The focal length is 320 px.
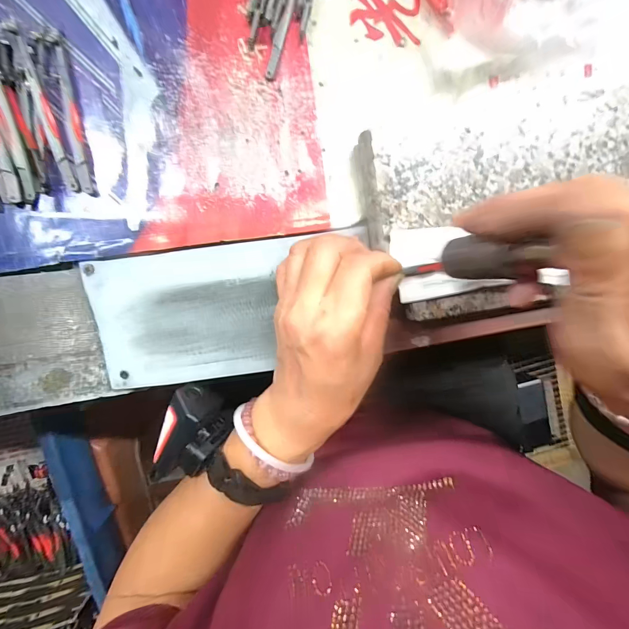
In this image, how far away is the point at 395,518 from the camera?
224 millimetres

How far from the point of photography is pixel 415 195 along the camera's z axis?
0.212 metres

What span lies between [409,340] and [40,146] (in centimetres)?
28.8

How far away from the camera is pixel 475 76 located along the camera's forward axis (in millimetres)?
230

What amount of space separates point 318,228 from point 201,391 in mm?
147

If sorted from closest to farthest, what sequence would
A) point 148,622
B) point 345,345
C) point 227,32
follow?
point 345,345 < point 148,622 < point 227,32

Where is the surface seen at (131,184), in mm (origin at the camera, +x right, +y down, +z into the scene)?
(-128, -91, 224)

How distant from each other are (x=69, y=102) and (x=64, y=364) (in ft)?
0.592

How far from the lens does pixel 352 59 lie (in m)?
0.223

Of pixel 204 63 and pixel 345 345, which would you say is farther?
pixel 204 63

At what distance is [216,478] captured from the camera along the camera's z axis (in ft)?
0.729

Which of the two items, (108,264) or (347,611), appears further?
(108,264)

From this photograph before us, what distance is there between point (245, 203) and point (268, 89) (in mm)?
79

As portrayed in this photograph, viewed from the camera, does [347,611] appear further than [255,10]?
No

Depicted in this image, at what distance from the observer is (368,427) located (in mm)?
309

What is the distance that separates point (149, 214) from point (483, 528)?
303 millimetres

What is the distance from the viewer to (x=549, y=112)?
0.697ft

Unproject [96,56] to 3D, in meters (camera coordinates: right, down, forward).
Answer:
(-0.146, -0.173, 0.215)

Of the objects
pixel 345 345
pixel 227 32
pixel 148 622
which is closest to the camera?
pixel 345 345

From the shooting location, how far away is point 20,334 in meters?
0.230

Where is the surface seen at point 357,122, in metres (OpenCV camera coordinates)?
(0.030, -0.136, 0.227)

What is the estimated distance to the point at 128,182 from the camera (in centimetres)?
22.4

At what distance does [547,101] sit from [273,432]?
28.5 cm
